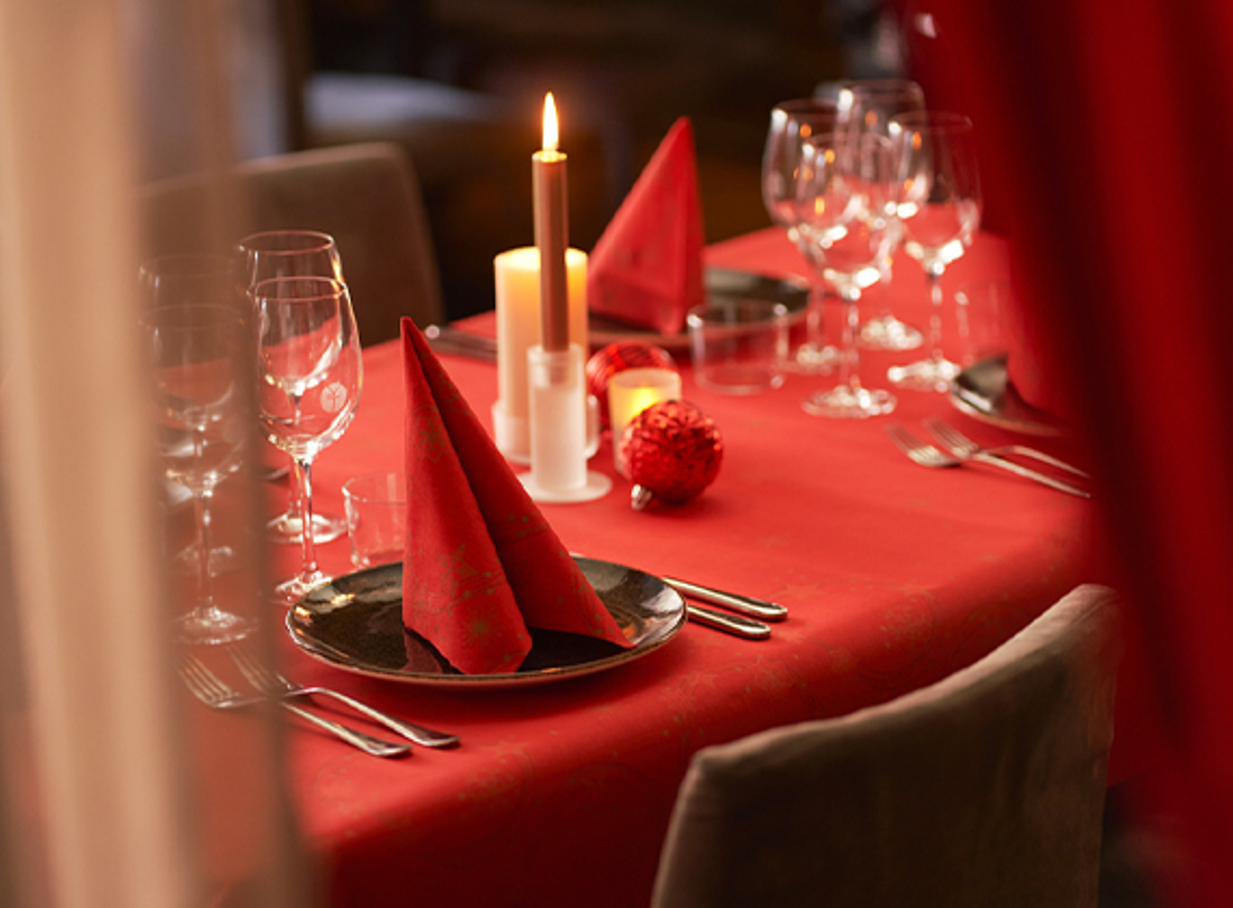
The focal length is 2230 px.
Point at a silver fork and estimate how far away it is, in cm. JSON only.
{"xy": [239, 701], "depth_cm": 125.0}
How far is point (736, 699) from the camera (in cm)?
166.3
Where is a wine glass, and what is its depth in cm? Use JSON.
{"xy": [197, 431], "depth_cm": 132.7}
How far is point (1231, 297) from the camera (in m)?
1.35
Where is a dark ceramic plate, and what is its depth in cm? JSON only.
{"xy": [405, 656], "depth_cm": 165.7}
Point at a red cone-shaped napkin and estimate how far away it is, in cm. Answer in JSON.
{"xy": [476, 539], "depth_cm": 166.9}
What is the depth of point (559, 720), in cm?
159.9
